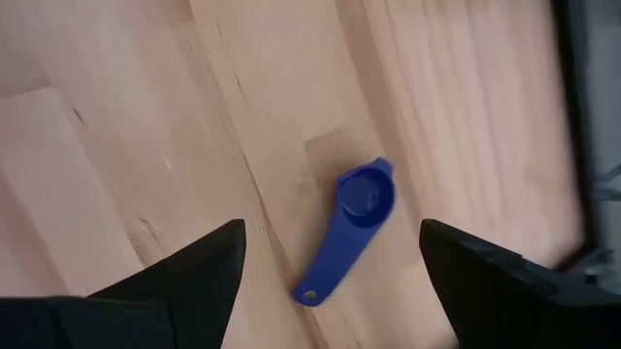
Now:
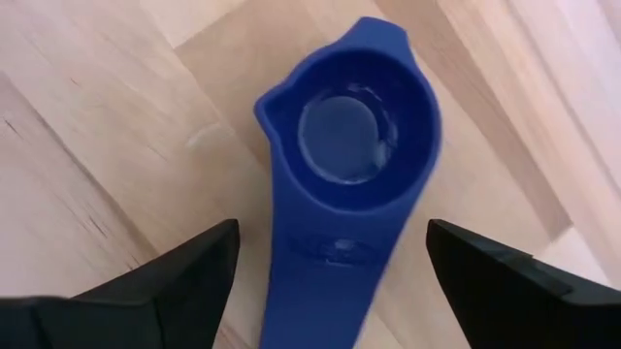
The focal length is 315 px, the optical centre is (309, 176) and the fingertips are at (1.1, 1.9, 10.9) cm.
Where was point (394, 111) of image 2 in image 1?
[379, 191]
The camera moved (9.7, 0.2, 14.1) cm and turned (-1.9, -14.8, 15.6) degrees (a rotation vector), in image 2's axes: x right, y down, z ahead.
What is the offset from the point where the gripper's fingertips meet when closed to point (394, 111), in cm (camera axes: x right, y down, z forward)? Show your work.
Same point in image 1: (379, 191)
Lens distortion: small
Without the rotation = (379, 191) rotated by (1.9, 14.8, -15.6) degrees = (471, 148)
Shift in x = 471 − 394 = 77 px
Pixels from centre = 471 − 309 = 162 px
Depth = (focal length × move right − pixels from centre × move ahead) / shift = (315 × 9.7 − 162 × 14.1) / 77 = (3055.5 − 2284.2) / 77 = 771.3 / 77 = 10.0 cm
Right of the camera = (x − centre x) × depth / focal length = (394 − 309) × 10.0 / 315 = 2.7 cm
Down from the camera = (y − centre y) × depth / focal length = (111 − 176) × 10.0 / 315 = -2.1 cm
From the fingertips = (right, down, depth) − fingertips = (2.7, -2.1, 10.0) − (1.1, 1.9, 10.9) = (1.6, -4.0, -0.9) cm
Would closing now pinch that exact spot? no
